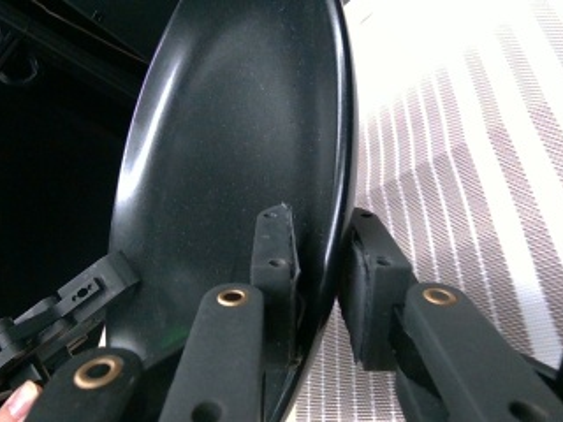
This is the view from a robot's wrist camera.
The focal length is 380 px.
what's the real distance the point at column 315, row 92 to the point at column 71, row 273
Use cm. roughly 157.6 centimetres
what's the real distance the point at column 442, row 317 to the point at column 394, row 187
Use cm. roughly 21.7 centimetres
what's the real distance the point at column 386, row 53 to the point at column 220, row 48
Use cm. roughly 19.6 centimetres
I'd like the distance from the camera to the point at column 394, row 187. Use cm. About 27.2 centimetres from the camera.
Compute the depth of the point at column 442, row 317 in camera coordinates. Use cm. Looks like 6.4 centimetres.
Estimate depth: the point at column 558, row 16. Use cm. 22.7 centimetres, roughly.
